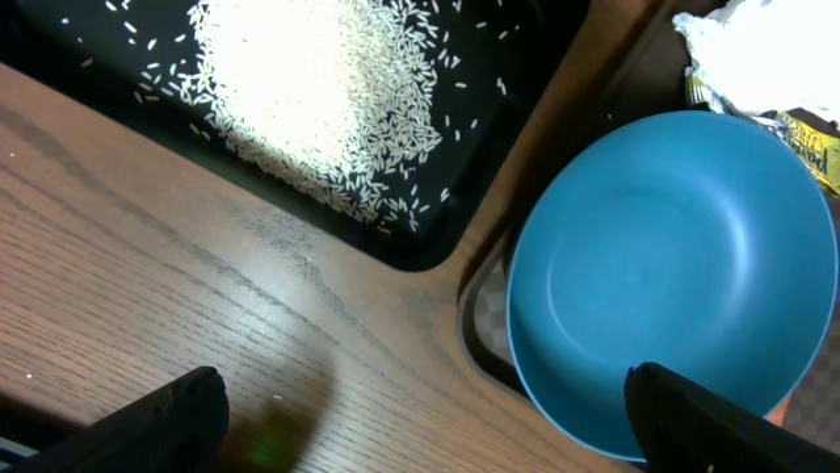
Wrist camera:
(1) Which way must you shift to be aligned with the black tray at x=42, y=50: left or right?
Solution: left
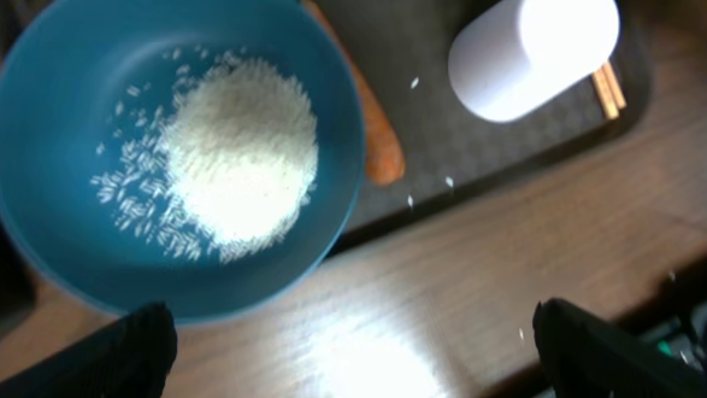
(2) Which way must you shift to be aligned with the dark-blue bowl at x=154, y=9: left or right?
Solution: left
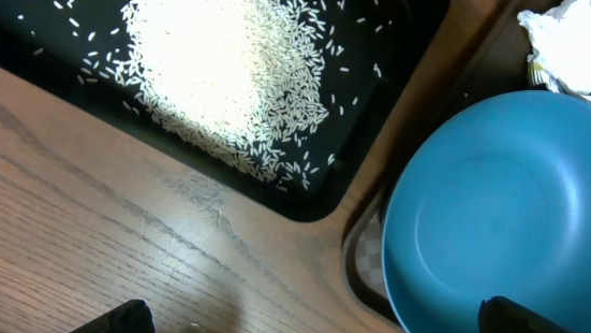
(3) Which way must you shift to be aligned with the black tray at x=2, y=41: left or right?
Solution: left
